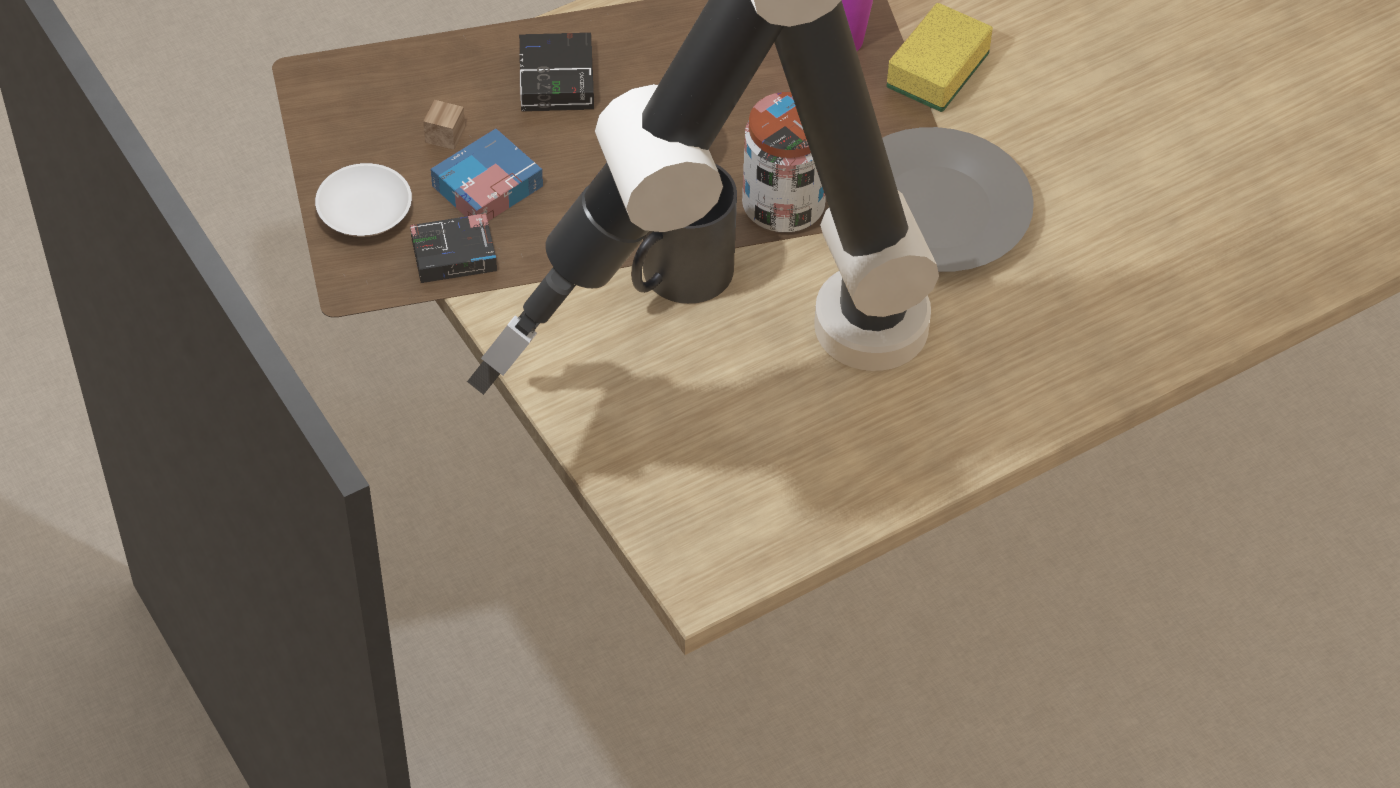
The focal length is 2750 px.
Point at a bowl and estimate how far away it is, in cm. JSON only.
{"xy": [363, 199], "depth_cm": 269.2}
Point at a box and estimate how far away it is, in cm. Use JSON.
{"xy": [556, 72], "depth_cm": 276.9}
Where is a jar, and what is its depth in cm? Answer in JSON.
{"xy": [779, 168], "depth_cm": 260.1}
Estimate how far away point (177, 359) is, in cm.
231.3
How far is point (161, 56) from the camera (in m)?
3.722
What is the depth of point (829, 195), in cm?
241.6
